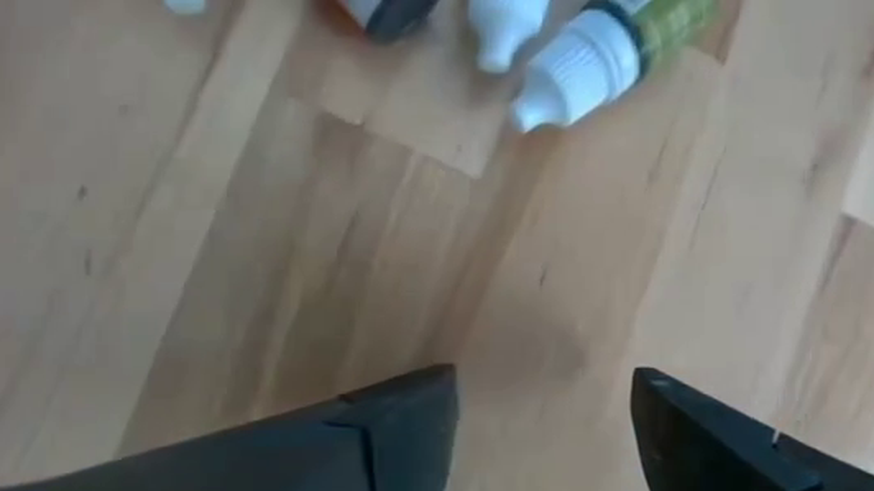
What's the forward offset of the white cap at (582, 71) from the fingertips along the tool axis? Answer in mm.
about 11 mm
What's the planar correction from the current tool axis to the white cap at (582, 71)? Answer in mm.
right 5 mm; up 60 mm
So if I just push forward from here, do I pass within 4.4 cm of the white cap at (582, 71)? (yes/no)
no
